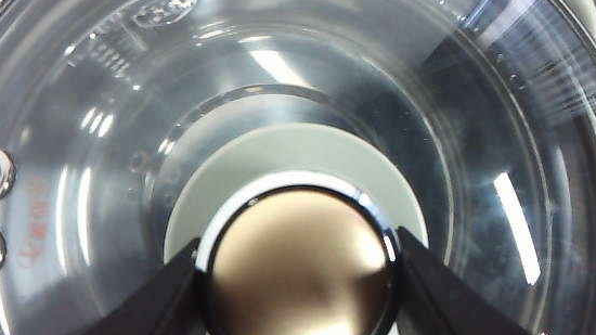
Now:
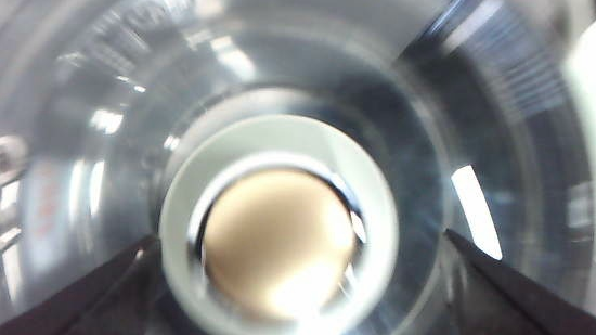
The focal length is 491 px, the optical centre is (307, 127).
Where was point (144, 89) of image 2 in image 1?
[138, 89]
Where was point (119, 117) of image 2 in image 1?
[110, 118]
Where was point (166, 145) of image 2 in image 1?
[160, 149]
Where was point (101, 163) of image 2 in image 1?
[90, 170]
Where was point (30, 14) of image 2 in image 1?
[22, 9]
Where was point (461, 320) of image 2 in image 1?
on the gripper
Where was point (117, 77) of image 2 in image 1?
[112, 78]
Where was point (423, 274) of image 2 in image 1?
hidden
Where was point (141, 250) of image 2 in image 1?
on the gripper
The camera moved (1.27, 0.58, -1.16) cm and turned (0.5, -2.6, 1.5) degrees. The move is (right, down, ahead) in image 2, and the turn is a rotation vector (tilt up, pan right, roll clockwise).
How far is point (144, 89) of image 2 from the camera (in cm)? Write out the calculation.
Match in image 1: (138, 89)
Lens distortion: small
Without the rotation = (138, 89) rotated by (-0.5, 2.6, -1.5) degrees = (162, 98)
Parallax in x = 162 - 144 = 18 px
Pixels from centre = 162 - 307 = -145 px
Depth = (focal length × move right - pixels from centre × move ahead) / parallax = (491 × 1.27 - (-145) × (-1.16)) / 18 = (623.57 - 168.2) / 18 = 455.37 / 18 = 25.3 cm
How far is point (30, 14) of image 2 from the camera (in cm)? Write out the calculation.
Match in image 1: (22, 9)
Lens distortion: small
Without the rotation = (22, 9) rotated by (-0.5, 2.6, -1.5) degrees = (49, 23)
Parallax in x = 49 - 30 = 19 px
Pixels from centre = 49 - 307 = -258 px
Depth = (focal length × move right - pixels from centre × move ahead) / parallax = (491 × 1.27 - (-258) × (-1.16)) / 19 = (623.57 - 299.28) / 19 = 324.29 / 19 = 17.1 cm
